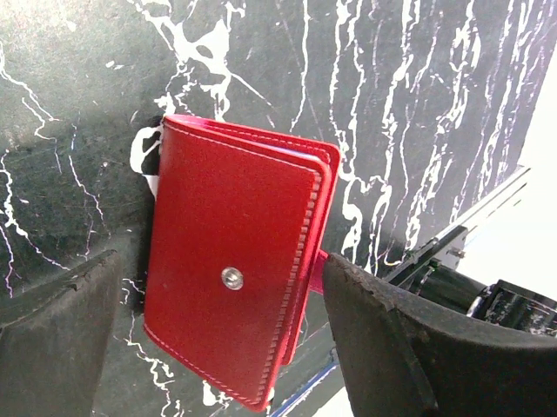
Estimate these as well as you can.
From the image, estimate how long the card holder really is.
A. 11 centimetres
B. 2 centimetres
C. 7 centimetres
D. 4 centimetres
A. 11 centimetres

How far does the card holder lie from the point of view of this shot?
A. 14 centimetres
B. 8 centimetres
A. 14 centimetres

